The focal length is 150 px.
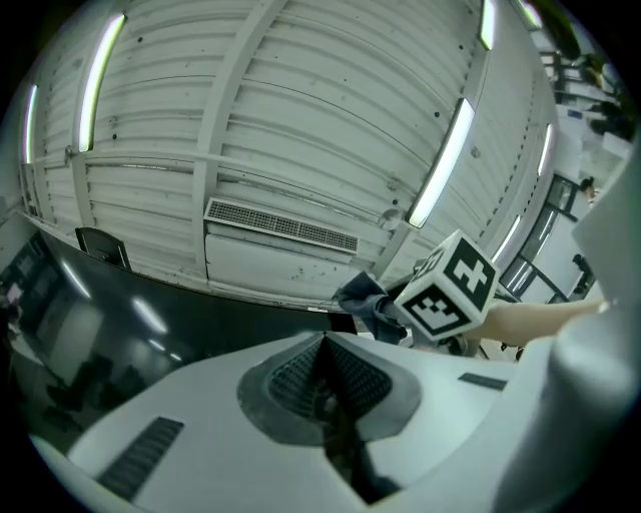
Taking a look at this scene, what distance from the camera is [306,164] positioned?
1.100 m

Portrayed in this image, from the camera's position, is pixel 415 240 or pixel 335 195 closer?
pixel 335 195

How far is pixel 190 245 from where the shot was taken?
128.3cm

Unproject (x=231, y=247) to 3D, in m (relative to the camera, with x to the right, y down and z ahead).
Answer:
(-0.673, -0.076, 1.054)

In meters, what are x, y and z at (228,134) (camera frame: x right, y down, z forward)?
(-0.696, -0.938, 0.855)

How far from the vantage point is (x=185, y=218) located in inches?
44.62

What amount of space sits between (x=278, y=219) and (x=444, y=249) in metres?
1.103

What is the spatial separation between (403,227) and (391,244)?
0.233 m

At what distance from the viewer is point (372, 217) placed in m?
1.459

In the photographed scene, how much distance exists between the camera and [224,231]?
3.371ft

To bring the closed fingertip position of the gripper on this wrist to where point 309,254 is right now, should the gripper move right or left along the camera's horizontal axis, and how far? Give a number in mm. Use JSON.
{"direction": "left", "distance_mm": 97}

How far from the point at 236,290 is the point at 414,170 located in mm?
2022

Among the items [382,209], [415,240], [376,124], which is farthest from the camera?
[415,240]

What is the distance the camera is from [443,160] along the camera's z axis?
0.809 metres

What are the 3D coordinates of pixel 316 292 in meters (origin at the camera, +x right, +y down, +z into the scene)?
(-0.033, 0.329, 1.430)

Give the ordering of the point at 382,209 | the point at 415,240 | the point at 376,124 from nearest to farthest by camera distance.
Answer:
the point at 376,124
the point at 382,209
the point at 415,240

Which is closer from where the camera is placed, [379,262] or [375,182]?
[375,182]

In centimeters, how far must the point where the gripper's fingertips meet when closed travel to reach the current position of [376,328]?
16.6

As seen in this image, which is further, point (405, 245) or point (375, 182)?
point (405, 245)

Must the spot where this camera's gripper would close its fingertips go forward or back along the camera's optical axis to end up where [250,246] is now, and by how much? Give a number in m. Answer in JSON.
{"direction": "forward", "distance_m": 0.967}

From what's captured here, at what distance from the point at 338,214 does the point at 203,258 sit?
1311 millimetres

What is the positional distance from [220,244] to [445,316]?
49.96 inches

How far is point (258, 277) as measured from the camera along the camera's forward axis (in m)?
1.240

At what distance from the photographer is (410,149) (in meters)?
1.099

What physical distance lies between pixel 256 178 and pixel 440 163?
55.60 inches

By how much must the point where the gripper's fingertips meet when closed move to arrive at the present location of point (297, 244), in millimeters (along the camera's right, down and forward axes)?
(-189, -158, 1094)

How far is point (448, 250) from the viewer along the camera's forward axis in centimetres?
11.3
